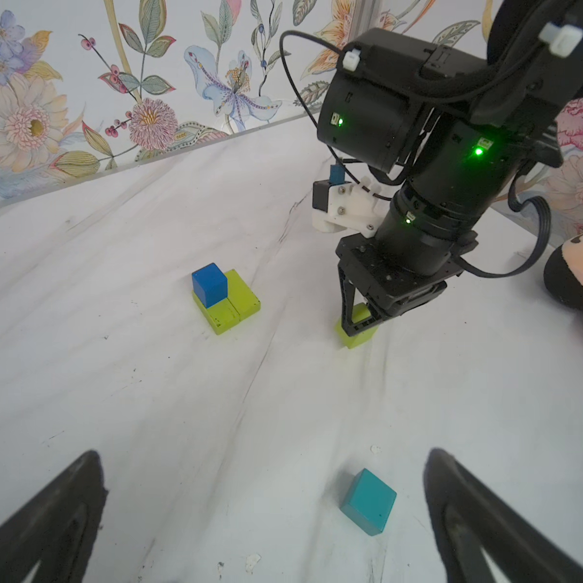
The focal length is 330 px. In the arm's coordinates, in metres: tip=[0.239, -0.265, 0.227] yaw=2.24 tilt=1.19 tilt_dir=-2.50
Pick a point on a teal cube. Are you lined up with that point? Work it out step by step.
Teal cube: at (368, 499)
Going straight down, the gripper lands at: (241, 548)
Error right in the image: about 0.098 m
Error up in the image: about 0.026 m
Image right, in the arm's axes = (cos(yaw), sin(yaw)) = (cos(2.24), sin(2.24)) = (-0.620, 0.784)
Image up, in the arm's axes = (-sin(yaw), cos(yaw)) = (-0.784, -0.620)
Move = error right * image right + error up * image up = 0.098 * (-0.620, 0.784) + 0.026 * (-0.784, -0.620) = (-0.081, 0.061) m
Goal = tip + move = (0.239, -0.265) + (-0.081, 0.061) = (0.158, -0.204) m
Length of the move = sqrt((-0.081)^2 + 0.061^2) = 0.101 m
Lined up (within 0.02 m)? 0.101 >= 0.02, so no
